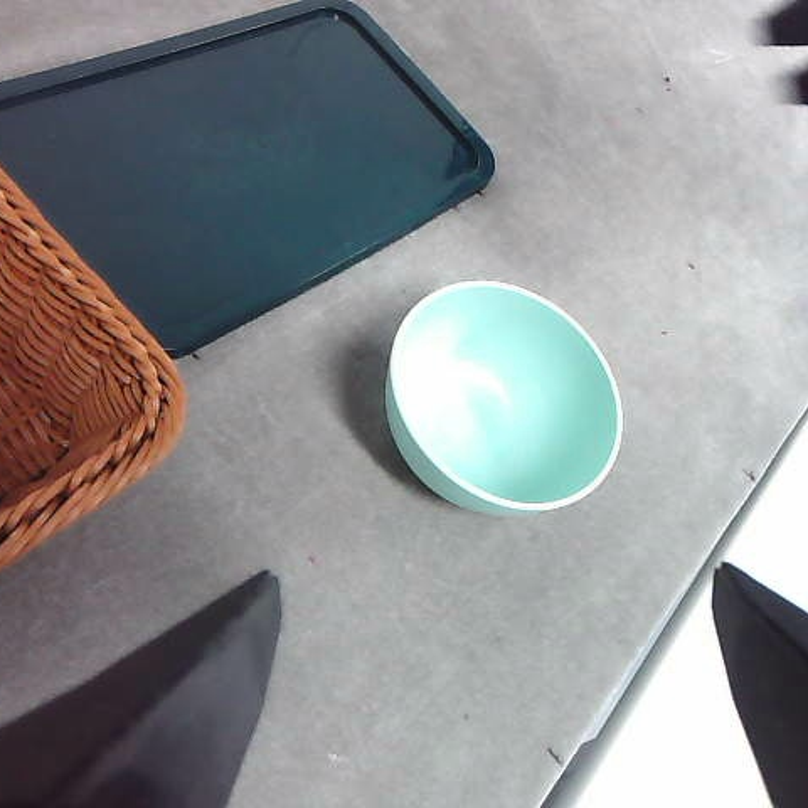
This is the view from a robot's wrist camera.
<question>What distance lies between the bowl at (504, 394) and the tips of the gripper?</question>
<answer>30.8 cm</answer>
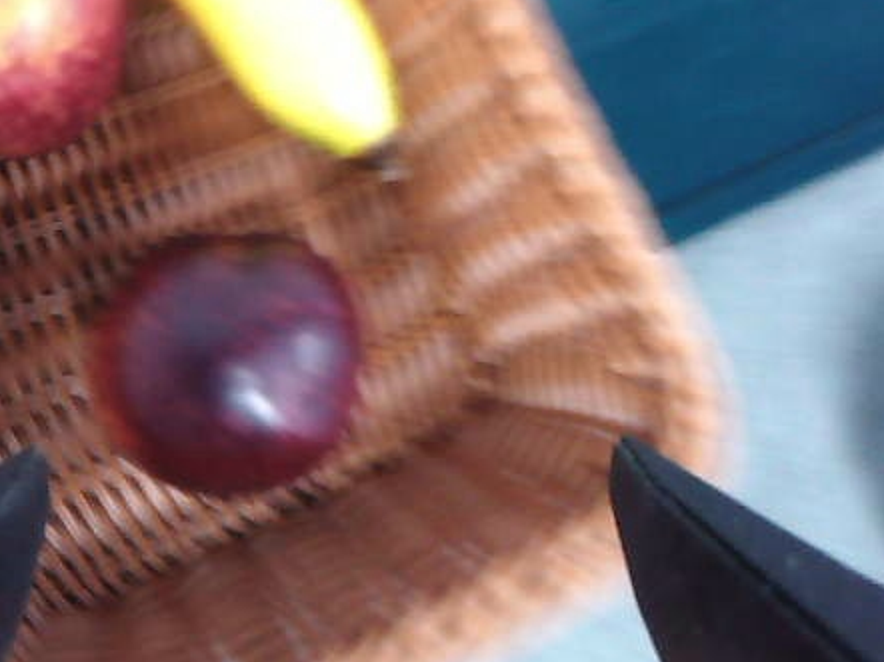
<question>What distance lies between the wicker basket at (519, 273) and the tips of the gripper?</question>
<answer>11.7 cm</answer>
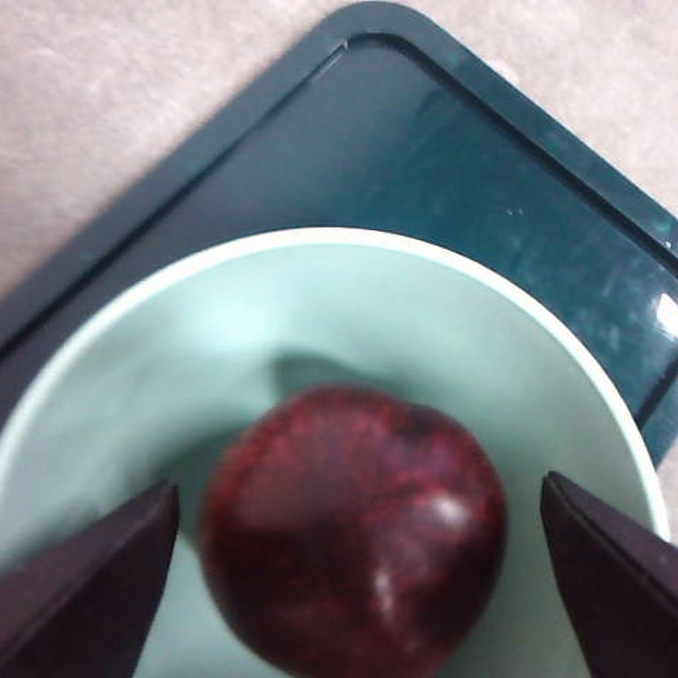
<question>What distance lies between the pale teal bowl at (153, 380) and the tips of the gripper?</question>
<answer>5.2 cm</answer>
